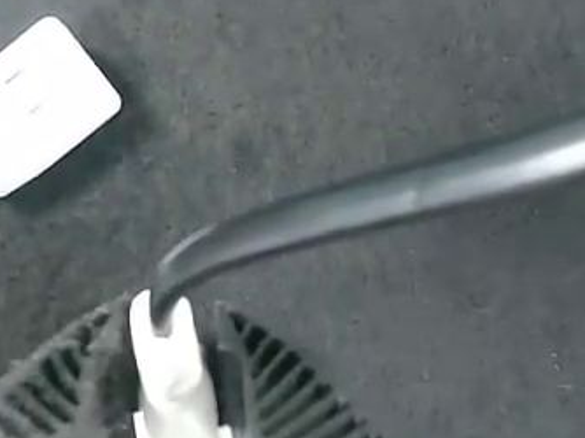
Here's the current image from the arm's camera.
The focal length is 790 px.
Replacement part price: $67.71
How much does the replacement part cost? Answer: The replacement part costs $67.71.
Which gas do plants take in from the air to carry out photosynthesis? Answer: Carbon dioxide
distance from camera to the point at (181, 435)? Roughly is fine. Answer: The depth is 5 inches.
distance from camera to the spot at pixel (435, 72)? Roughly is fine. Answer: Its depth is about 9 inches.
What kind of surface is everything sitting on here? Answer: A dark grey, speckled flat surface
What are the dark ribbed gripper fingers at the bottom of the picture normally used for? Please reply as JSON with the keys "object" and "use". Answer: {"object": "ribbed gripper fingers", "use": "grasping and holding things"}
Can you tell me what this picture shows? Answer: A close-up view over a dark grey surface shows ribbed gripper fingers around a white piece, a long curved dark shiny rod or cable meeting its tip, and a white rounded rectangular object in the upper left corner.
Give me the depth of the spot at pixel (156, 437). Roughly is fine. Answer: 5 inches.
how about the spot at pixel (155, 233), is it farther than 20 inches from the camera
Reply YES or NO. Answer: NO.
